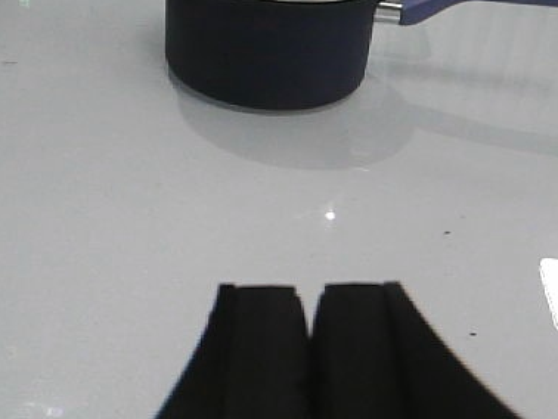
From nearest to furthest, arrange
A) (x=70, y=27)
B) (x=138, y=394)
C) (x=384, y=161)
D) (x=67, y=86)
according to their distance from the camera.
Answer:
(x=138, y=394)
(x=384, y=161)
(x=67, y=86)
(x=70, y=27)

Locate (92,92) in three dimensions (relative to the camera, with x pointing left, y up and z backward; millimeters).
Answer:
(135, 85, -523)

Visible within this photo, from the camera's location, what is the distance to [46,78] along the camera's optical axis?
0.533 metres

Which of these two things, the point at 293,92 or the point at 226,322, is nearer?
the point at 226,322

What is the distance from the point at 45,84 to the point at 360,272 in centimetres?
27.9

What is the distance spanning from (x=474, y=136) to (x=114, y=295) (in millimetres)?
301

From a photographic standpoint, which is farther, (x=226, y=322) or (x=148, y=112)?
(x=148, y=112)

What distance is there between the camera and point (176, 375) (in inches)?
12.75

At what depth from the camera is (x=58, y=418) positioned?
300 millimetres

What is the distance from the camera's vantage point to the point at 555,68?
26.12 inches

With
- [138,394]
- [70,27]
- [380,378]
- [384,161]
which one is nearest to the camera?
[380,378]

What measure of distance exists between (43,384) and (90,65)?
0.311 metres

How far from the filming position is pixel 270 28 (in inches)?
19.12

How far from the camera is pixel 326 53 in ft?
1.680

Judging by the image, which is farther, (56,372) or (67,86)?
(67,86)

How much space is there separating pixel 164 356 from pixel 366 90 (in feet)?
1.044

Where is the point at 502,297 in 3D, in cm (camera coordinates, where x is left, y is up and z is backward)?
(-11.8, -4.6, -38.8)

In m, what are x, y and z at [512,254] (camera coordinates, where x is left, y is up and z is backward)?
(-0.135, -0.026, -0.420)

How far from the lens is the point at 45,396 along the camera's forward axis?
30.8 centimetres

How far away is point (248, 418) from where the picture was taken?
0.086 metres

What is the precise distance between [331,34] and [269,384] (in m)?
0.438

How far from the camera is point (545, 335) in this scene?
0.368 meters

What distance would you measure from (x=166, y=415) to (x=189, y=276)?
0.291 meters
